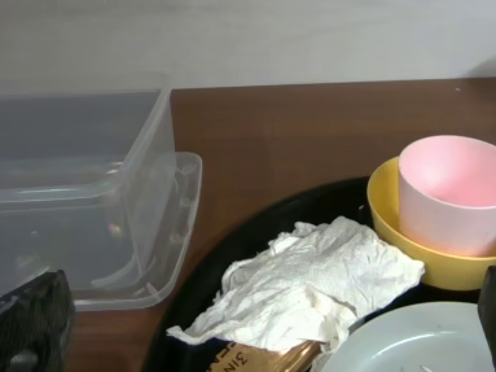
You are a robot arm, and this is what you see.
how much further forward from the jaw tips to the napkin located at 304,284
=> ~4.6 in
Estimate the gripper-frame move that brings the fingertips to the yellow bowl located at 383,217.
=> 3.0 in right, 4.3 in down, 7.0 in forward
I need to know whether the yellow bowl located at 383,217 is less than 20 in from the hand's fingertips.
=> Yep
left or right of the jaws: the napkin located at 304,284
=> Right
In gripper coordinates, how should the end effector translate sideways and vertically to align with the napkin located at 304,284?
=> 0.6 in right, 4.5 in down
